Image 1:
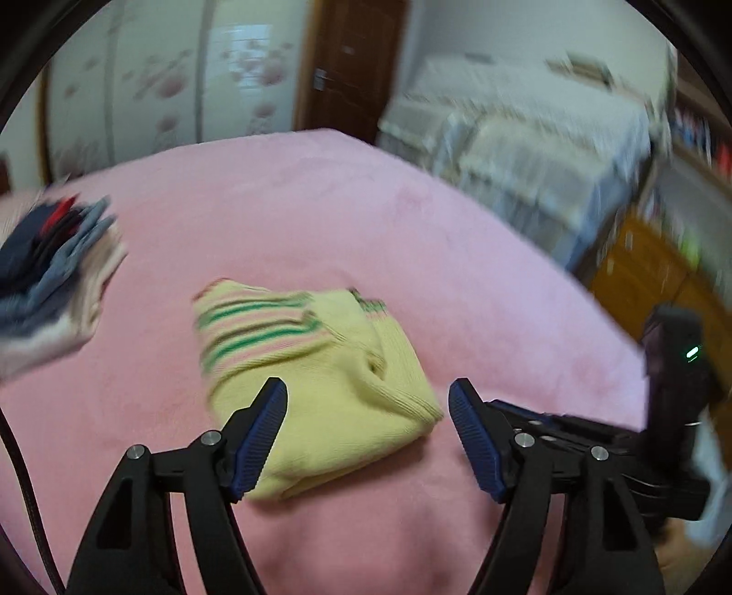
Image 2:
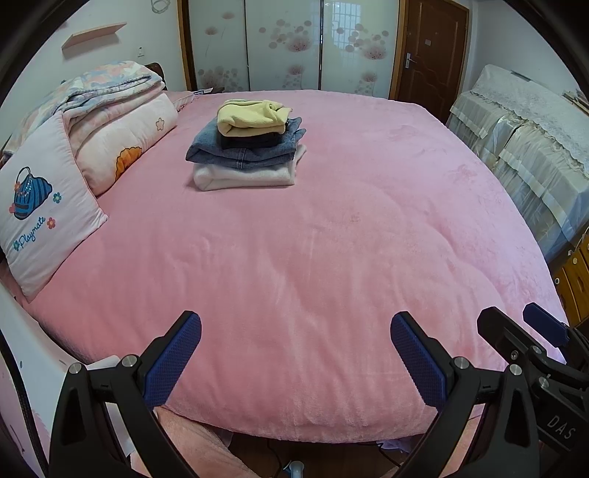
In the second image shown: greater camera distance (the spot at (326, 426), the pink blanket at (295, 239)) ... The pink blanket at (295, 239)
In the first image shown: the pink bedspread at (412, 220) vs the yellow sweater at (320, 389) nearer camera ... The yellow sweater
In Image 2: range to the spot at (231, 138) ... 18.3 inches
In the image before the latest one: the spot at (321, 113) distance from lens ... 84.1 inches
